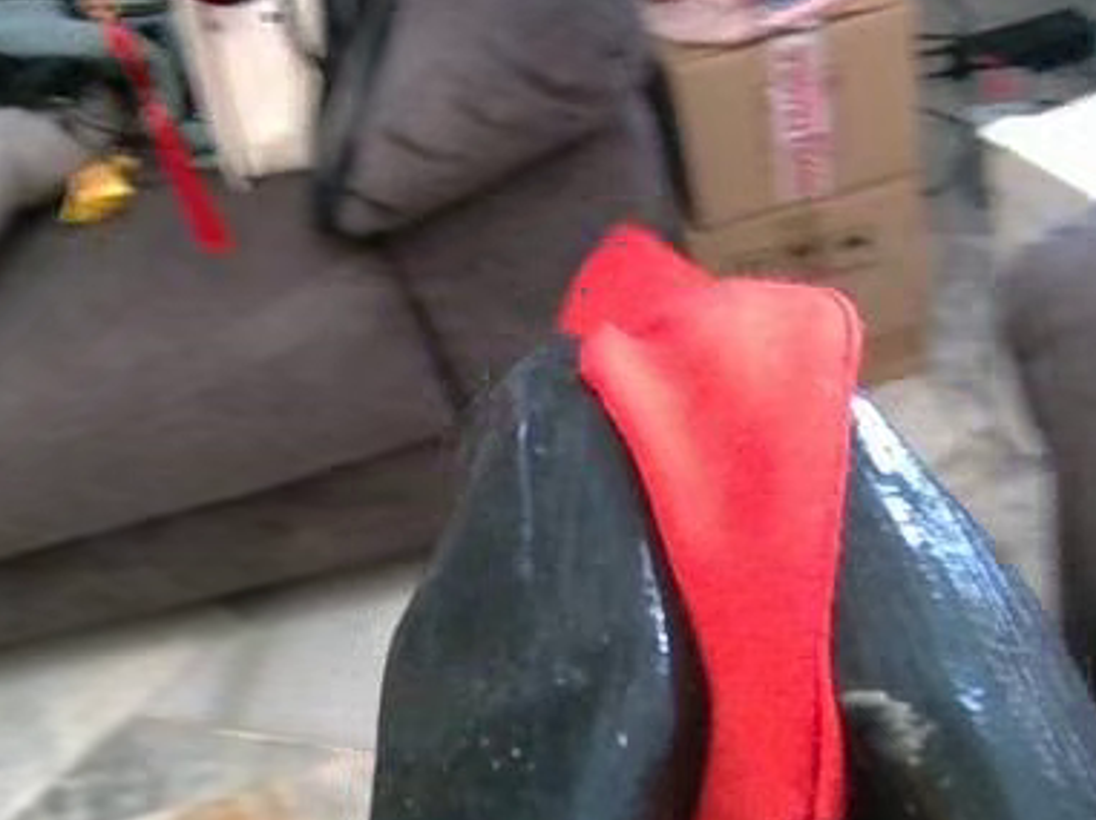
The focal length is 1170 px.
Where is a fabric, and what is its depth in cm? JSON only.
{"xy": [723, 381], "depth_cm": 6.8}
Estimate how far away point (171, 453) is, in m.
0.980
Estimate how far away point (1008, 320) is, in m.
0.493
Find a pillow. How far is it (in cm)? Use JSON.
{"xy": [519, 50], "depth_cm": 83.6}
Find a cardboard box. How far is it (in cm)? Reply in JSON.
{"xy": [801, 116], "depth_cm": 106.4}
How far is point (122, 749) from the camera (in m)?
1.120
